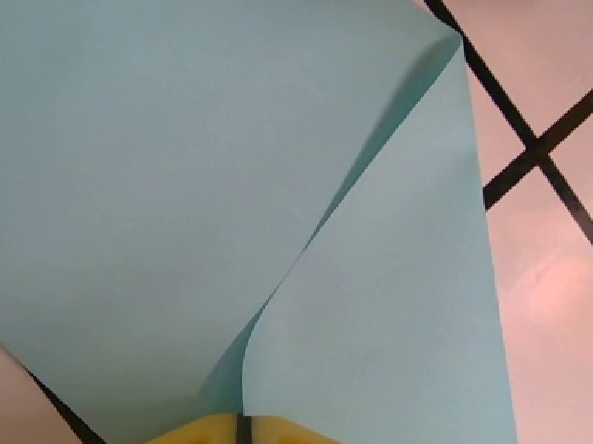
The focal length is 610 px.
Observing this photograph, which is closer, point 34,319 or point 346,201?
point 34,319

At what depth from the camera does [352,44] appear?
12.0 cm

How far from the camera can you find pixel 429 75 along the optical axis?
12.6 centimetres

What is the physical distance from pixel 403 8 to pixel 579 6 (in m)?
0.047

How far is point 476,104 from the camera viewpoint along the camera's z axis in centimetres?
12.9

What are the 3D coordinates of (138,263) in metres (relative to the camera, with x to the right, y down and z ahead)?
(-0.025, 0.007, 0.097)

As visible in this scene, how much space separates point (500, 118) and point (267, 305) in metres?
0.065

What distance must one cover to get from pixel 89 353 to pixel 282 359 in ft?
0.105

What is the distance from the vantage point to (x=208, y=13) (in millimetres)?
109

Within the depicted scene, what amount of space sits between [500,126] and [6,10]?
97 millimetres

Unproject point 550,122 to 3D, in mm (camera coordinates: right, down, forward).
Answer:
(54, -21, 136)

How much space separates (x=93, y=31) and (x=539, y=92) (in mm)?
93

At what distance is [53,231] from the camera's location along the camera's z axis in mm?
92

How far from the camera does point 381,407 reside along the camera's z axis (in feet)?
0.358

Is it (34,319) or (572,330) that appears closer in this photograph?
(34,319)

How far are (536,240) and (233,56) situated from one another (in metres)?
0.071

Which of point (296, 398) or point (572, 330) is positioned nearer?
point (296, 398)

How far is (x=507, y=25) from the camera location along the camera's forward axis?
0.136 metres

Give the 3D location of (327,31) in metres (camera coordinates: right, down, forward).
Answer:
(0.006, -0.036, 0.118)

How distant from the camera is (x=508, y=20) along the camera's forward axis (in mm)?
136

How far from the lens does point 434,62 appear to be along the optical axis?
0.127m
